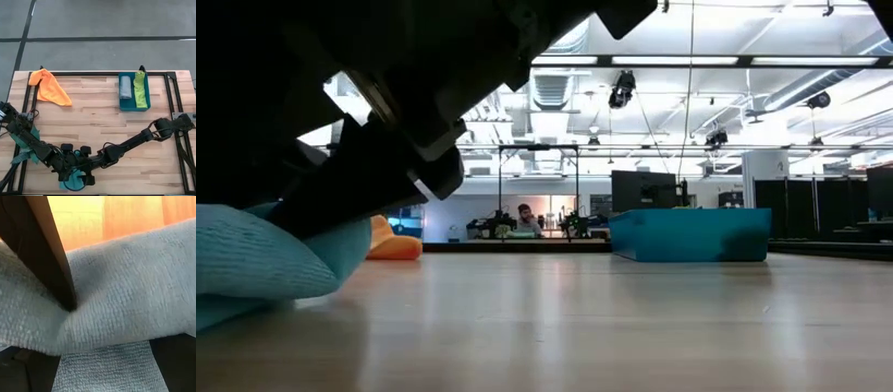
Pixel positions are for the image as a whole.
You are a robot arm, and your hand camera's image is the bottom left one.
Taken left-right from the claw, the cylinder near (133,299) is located 1.0 centimetres to the right.
